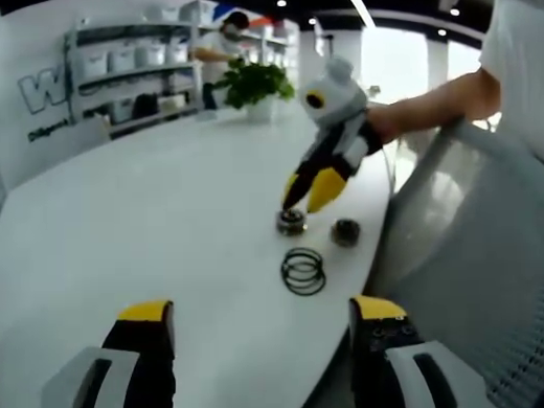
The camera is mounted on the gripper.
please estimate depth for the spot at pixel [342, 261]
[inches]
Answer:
10 inches from the camera.
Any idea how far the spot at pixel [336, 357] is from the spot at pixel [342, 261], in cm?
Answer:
Somewhere around 12 centimetres.
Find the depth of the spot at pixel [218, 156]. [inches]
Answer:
Somewhere near 22 inches.
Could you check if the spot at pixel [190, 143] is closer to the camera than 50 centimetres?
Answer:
No
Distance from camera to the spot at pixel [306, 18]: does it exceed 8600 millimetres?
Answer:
No
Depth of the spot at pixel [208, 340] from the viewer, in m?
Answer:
About 0.16 metres from the camera.
